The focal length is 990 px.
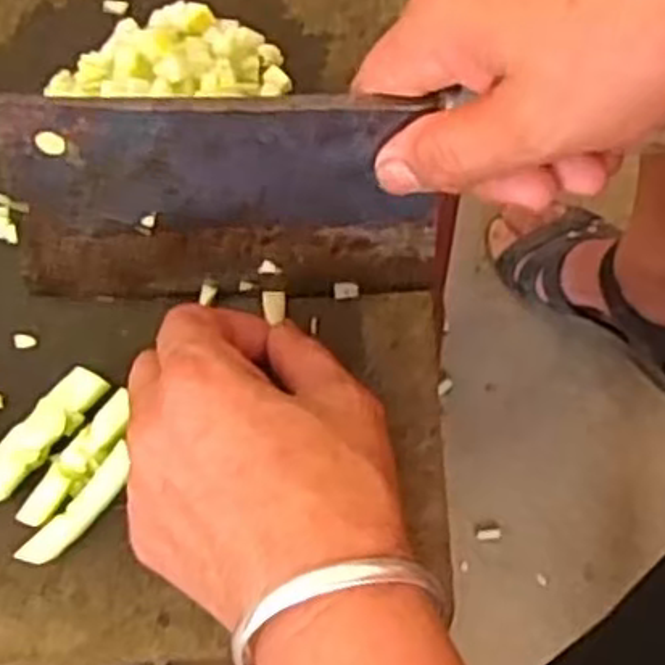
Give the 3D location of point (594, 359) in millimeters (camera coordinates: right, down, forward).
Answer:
(206, 22, 783)

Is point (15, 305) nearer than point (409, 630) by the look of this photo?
No

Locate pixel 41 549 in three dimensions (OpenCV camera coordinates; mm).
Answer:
(-105, 78, 347)

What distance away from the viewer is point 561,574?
0.736 metres

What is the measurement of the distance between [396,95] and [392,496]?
0.126 meters

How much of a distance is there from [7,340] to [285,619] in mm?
184

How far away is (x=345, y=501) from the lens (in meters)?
0.279

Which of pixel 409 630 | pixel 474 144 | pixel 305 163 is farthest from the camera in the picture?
pixel 305 163

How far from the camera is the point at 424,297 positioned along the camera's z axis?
38.2cm

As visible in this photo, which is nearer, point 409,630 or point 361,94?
point 409,630

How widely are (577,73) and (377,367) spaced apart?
0.141 metres

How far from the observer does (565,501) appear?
759mm

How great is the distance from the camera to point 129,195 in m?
0.345

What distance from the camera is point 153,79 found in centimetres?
39.3

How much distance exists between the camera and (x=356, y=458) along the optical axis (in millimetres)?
291

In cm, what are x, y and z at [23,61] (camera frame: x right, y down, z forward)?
(-13.0, -11.3, 42.3)

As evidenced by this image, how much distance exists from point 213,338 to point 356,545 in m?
0.085

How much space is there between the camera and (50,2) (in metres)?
0.437

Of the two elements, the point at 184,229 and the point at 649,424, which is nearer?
the point at 184,229

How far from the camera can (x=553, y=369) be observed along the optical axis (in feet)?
2.571

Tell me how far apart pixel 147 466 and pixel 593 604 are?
51.6 cm

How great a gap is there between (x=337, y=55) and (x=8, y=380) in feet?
0.613

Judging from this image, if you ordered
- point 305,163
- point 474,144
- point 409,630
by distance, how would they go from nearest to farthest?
point 409,630, point 474,144, point 305,163
